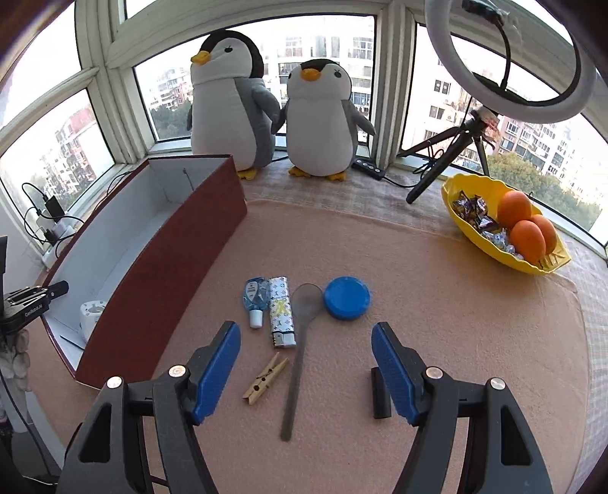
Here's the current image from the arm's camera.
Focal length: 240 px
Between the blue lid at column 347, row 294 and the yellow fruit bowl at column 490, row 189, the object deeper in the scene is the yellow fruit bowl.
The true width of the blue lid at column 347, row 294 is 5.0 cm.
